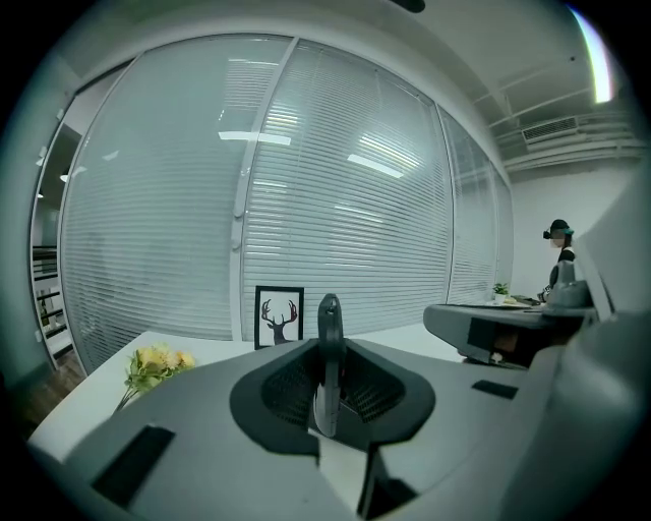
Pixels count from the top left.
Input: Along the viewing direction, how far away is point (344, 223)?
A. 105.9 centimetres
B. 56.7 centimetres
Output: B.
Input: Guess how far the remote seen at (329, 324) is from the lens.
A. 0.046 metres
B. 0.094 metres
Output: B.
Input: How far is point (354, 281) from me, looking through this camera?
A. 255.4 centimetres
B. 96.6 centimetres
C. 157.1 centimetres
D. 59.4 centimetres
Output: D.
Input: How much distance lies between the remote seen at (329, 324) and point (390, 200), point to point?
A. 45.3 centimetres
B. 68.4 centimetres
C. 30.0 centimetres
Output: B.
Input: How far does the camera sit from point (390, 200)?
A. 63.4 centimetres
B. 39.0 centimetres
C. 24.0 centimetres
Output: A.
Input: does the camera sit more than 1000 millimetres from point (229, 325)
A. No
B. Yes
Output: A.
